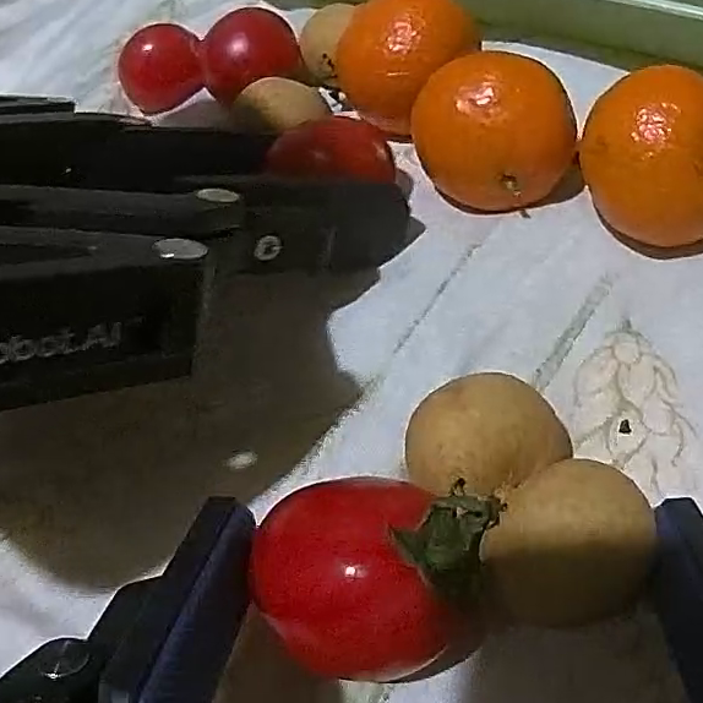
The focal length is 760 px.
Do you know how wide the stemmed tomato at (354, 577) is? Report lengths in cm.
Best guess: 3.2 cm.
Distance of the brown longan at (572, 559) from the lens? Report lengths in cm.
Approximately 10.1 cm.
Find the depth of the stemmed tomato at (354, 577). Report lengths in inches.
Looks like 3.8 in.
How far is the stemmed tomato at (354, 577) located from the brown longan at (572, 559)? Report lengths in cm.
It comes to 3.0 cm.
